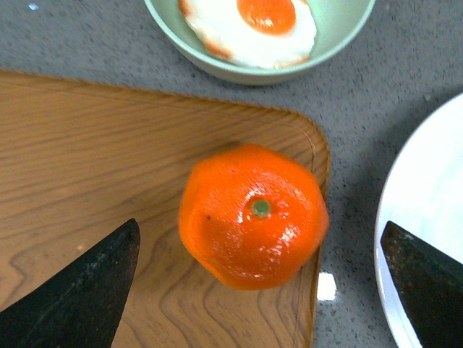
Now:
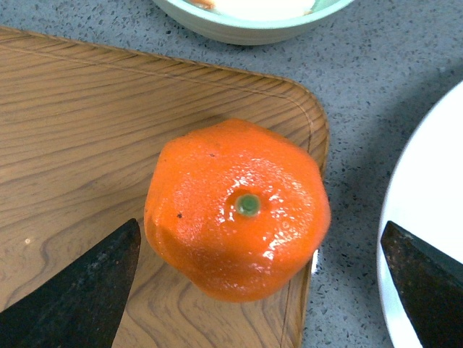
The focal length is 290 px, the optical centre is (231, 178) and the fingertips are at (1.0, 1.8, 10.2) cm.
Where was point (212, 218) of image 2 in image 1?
[233, 219]
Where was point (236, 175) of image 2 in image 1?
[252, 186]
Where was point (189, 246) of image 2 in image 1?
[215, 242]
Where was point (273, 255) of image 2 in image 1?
[282, 248]
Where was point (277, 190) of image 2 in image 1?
[283, 197]
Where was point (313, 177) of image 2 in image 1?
[312, 187]
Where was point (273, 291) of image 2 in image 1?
[284, 280]
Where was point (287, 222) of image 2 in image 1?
[292, 222]
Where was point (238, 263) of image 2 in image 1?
[254, 255]
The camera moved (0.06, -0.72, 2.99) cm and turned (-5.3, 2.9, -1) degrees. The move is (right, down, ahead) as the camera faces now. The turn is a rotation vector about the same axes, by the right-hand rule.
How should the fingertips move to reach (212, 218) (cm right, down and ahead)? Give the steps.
Match in image 1: (233, 219)
Lens distortion: small
With the camera's turn undone = (233, 219) rotated by (5.3, -2.9, 1) degrees = (218, 192)
Disparity in y = 192 - 218 = -26 px
Pixels from centre = 192 - 178 = 14 px
Depth = (focal length * move down - pixels from centre * move ahead) / disparity = (290 * (-0.72) - 14 * 2.99) / (-26) = (-208.8 - 41.86) / (-26) = -250.66 / (-26) = 9.6 cm
Right of the camera = (x - centre x) * depth / focal length = (212 - 231) * 9.6 / 290 = -0.6 cm
Down from the camera = (y - centre y) * depth / focal length = (218 - 178) * 9.6 / 290 = 1.3 cm
Offset = (right, down, depth) - fingertips = (-0.6, 1.3, 9.6) - (1.0, 1.8, 10.2) = (-1.6, -0.5, -0.6) cm
Between the fingers? yes
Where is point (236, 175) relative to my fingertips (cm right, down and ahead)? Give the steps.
Match in image 1: (252, 186)
Lens distortion: small
With the camera's turn undone = (252, 186) rotated by (5.3, -2.9, 1) degrees = (237, 159)
Disparity in y = 159 - 175 = -16 px
Pixels from centre = 159 - 178 = -19 px
Depth = (focal length * move down - pixels from centre * move ahead) / disparity = (290 * (-0.72) - (-19) * 2.99) / (-16) = (-208.8 - (-56.81)) / (-16) = -151.99 / (-16) = 9.5 cm
Right of the camera = (x - centre x) * depth / focal length = (236 - 231) * 9.5 / 290 = 0.2 cm
Down from the camera = (y - centre y) * depth / focal length = (175 - 178) * 9.5 / 290 = -0.1 cm
Offset = (right, down, depth) - fingertips = (0.2, -0.1, 9.5) - (1.0, 1.8, 10.2) = (-0.8, -1.9, -0.7) cm
Between the fingers? no
